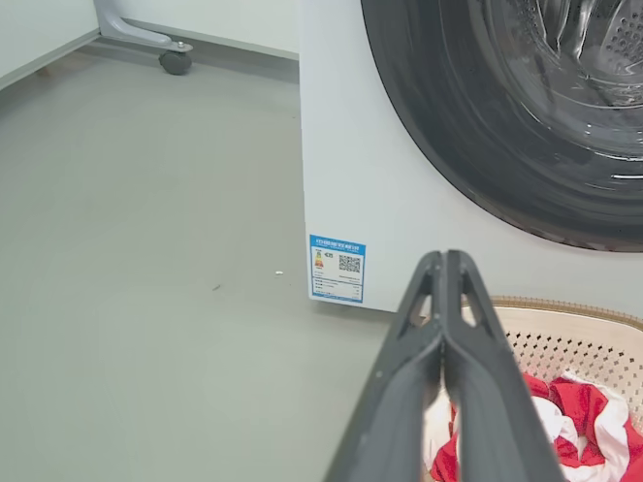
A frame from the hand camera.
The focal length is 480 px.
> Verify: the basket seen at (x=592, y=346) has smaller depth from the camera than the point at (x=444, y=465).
No
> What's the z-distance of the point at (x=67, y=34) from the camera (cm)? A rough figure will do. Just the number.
130
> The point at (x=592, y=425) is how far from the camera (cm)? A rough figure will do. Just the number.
49
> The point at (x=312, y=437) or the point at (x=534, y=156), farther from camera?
point at (x=312, y=437)
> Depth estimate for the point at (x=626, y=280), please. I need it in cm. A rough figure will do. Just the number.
51
